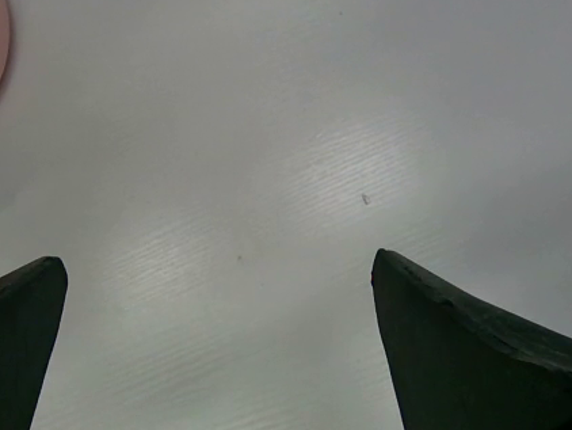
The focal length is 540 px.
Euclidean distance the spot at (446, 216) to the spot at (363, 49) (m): 0.124
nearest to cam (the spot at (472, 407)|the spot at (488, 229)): spot at (472, 407)
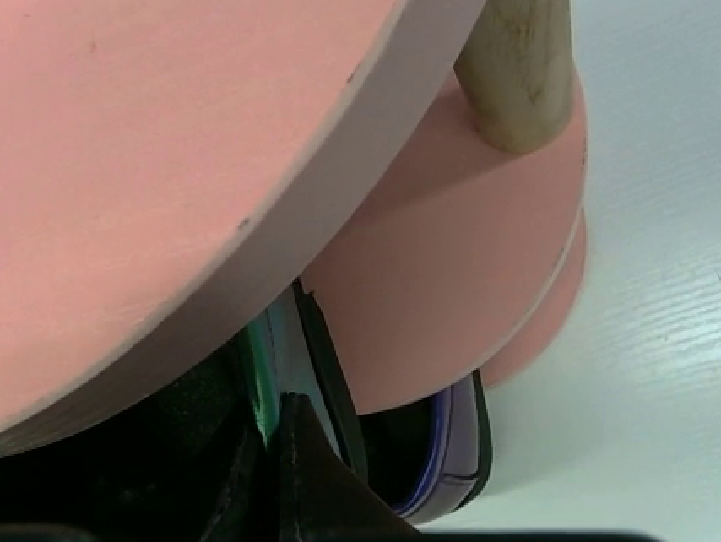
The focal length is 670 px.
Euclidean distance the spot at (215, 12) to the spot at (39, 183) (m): 0.025
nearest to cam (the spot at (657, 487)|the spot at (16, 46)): spot at (16, 46)
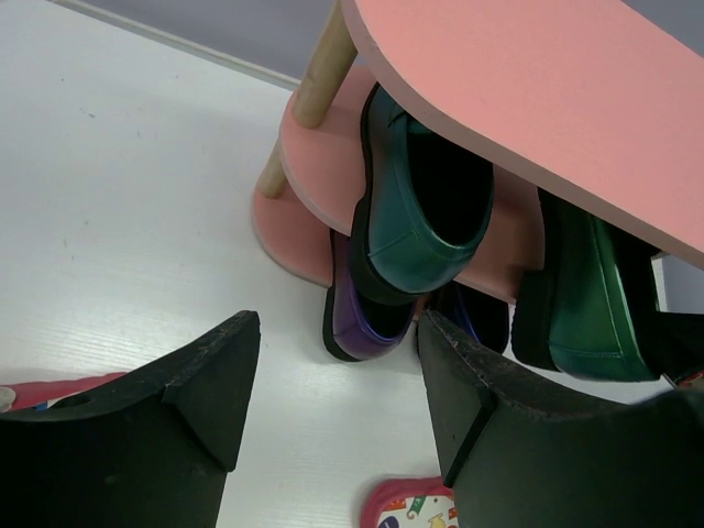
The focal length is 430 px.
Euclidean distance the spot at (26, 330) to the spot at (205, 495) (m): 0.448
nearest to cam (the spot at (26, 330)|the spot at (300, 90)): spot at (300, 90)
